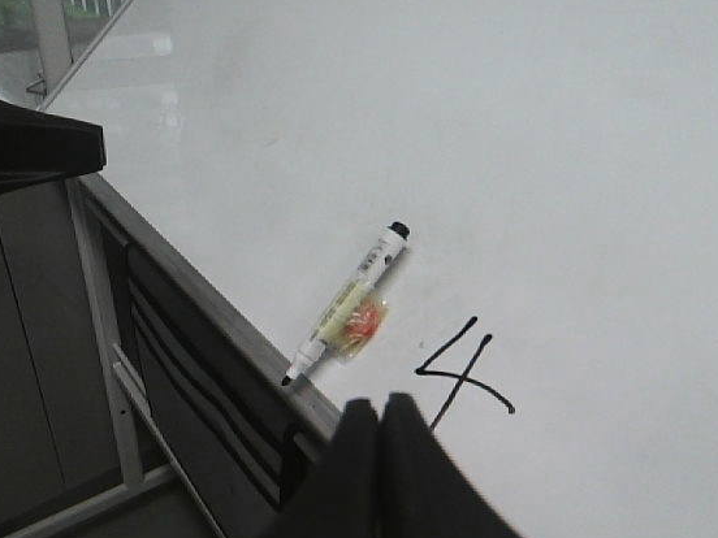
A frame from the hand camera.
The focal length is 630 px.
(1) I need to know which is nearer the camera, the spot at pixel (519, 4) or the spot at pixel (3, 407).
Solution: the spot at pixel (519, 4)
(2) Of the spot at pixel (57, 461) and the spot at pixel (258, 208), which is a longer way from the camera?
Solution: the spot at pixel (57, 461)
(3) depth of the spot at pixel (268, 295)
Solution: about 48.8 cm
(4) Give me the depth of the spot at pixel (444, 528).
Solution: about 7.3 cm
(5) From where this photo was taken, how far away is the spot at pixel (405, 85)?
Solution: about 50.4 cm
